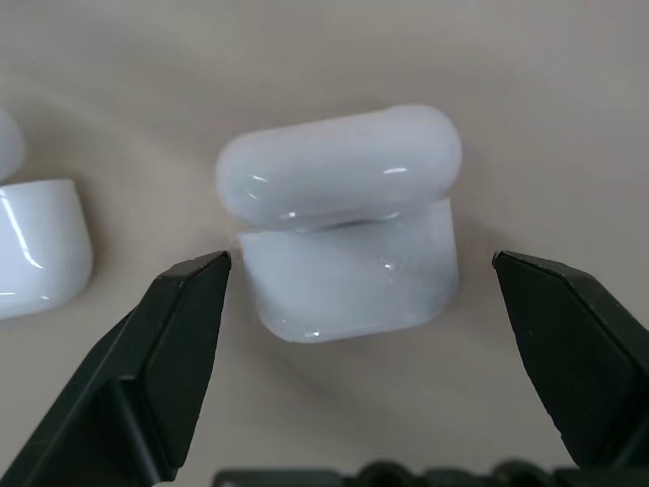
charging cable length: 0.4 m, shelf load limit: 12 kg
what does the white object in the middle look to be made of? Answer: glossy white plastic
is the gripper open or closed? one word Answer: open
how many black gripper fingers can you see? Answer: two
How much distance separates the camera from the spot at pixel 320,86? Answer: roughly 9.4 centimetres
Is distance camera to the case at 345,228 smaller than 20 centimetres? Write 1 for yes and 0 for no. Answer: 1
please estimate depth for the spot at pixel 187,302 Answer: roughly 7.3 centimetres
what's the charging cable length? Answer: The charging cable is 0.4 m long.
